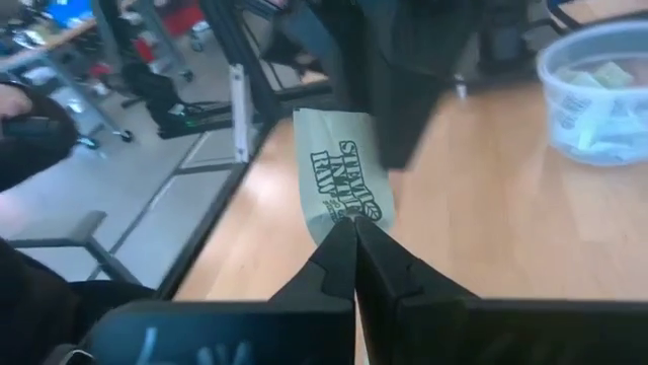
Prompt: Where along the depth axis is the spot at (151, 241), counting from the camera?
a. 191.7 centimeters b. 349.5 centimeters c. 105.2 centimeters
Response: a

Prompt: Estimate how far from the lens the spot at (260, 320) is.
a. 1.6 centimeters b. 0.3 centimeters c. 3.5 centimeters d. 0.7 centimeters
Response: c

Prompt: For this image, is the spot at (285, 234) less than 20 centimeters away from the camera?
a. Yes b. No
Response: b

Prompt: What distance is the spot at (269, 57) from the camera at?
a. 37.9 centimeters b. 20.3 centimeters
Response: b

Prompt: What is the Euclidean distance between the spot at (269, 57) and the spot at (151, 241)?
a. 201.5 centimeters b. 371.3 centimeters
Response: a

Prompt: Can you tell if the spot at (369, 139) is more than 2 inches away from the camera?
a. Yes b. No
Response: a

